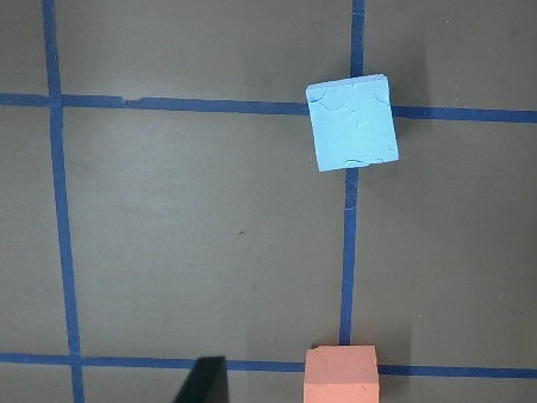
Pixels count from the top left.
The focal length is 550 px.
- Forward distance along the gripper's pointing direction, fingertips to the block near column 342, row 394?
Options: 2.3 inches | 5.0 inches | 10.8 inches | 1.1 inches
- 10.8 inches
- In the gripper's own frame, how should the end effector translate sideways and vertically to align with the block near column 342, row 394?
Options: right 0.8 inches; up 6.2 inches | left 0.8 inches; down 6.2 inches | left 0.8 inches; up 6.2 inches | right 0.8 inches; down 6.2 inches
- left 0.8 inches; down 6.2 inches
